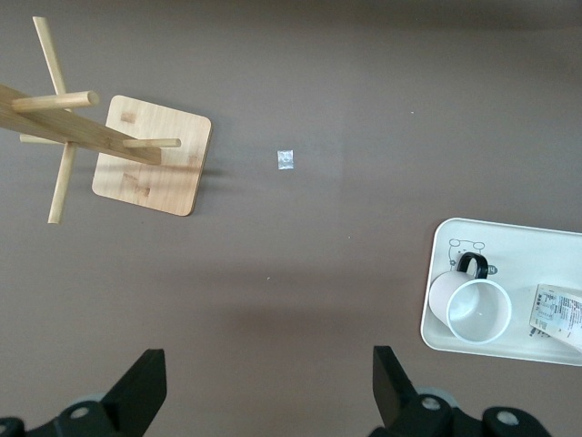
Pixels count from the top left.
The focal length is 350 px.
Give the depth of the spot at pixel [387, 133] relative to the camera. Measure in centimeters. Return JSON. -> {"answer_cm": 56.3}
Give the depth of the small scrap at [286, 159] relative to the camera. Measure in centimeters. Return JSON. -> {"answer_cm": 56.3}
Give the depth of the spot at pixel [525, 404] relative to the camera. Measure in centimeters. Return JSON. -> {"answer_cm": 59.2}
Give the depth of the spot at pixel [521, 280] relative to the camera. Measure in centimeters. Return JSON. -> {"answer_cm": 57.7}
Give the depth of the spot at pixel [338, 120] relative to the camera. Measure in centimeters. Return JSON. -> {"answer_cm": 56.0}
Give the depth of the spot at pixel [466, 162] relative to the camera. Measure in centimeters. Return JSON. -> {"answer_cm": 56.7}
